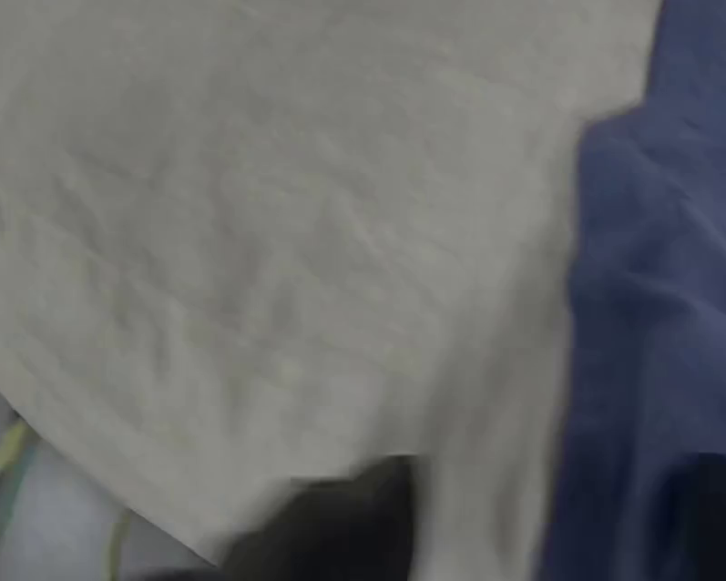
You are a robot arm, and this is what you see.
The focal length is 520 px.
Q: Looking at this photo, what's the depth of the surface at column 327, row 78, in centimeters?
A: 22.1 cm
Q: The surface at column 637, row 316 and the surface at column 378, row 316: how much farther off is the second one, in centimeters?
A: 2.4 cm
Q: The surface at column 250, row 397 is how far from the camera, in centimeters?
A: 16.7 cm
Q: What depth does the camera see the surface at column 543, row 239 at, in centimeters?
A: 16.5 cm
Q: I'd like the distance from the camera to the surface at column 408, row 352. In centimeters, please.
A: 16.0 cm
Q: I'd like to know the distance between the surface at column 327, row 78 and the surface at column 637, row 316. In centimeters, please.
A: 16.4 cm
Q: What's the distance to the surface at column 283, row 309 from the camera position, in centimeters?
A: 17.6 cm
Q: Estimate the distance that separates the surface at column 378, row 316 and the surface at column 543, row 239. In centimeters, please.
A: 6.1 cm
